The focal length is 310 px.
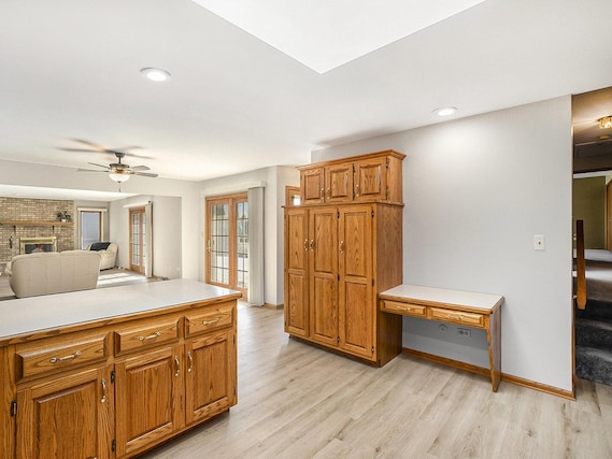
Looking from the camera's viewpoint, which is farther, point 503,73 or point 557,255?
point 557,255

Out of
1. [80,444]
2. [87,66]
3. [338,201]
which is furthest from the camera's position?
[338,201]

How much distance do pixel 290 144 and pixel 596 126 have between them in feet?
12.4

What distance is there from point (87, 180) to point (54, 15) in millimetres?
4540

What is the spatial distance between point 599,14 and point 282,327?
4019 millimetres

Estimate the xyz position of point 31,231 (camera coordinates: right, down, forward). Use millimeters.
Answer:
(-8811, 71, 9525)

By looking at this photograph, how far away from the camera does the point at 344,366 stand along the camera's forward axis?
3139mm

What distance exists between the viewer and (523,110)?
2785 mm

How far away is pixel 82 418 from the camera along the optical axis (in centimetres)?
150

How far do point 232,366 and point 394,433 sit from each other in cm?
119

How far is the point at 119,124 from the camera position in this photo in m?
3.10

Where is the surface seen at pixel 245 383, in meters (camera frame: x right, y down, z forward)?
(-0.54, 1.37, 2.73)

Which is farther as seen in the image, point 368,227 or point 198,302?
point 368,227

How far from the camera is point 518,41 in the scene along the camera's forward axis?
6.01 ft

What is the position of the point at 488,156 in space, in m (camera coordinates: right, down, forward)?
(1.69, -0.68, 2.97)

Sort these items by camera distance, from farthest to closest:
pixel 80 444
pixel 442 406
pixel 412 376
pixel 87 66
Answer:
1. pixel 412 376
2. pixel 442 406
3. pixel 87 66
4. pixel 80 444

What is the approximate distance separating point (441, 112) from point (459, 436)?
8.50ft

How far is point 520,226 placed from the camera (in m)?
2.83

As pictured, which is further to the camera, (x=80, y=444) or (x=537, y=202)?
(x=537, y=202)

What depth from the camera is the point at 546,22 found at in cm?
167

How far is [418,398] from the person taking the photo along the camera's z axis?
8.41 ft

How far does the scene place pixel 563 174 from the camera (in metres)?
2.63

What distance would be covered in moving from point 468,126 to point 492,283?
4.95ft
